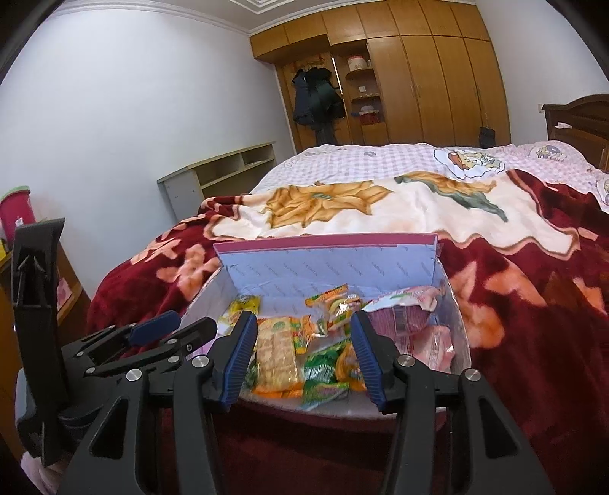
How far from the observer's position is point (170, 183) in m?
1.38

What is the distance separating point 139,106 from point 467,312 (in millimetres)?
1990

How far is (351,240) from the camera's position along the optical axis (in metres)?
0.24

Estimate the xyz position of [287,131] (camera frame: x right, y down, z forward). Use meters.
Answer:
(-0.262, -1.828, 3.108)

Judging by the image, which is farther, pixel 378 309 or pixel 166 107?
pixel 166 107

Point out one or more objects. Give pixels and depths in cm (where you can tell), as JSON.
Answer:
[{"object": "green packet", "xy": [324, 368], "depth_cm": 17.1}, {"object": "cracker pack", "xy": [276, 352], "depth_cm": 21.0}, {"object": "red container", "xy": [15, 213]}]

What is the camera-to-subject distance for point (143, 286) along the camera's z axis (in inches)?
14.18

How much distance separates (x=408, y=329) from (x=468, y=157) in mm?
866

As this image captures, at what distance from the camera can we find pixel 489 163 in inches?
23.57

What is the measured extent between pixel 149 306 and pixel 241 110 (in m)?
2.54

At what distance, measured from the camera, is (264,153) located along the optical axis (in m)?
2.11

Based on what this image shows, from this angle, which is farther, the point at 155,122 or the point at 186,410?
the point at 155,122

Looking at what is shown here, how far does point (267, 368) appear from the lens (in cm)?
19.7

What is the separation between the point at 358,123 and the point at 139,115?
259.5cm

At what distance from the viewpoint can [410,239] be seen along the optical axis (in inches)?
8.49

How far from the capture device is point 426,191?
47.5 centimetres

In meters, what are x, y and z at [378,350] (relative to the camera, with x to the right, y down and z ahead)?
(0.029, 0.037, 0.083)

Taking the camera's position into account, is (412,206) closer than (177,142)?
Yes
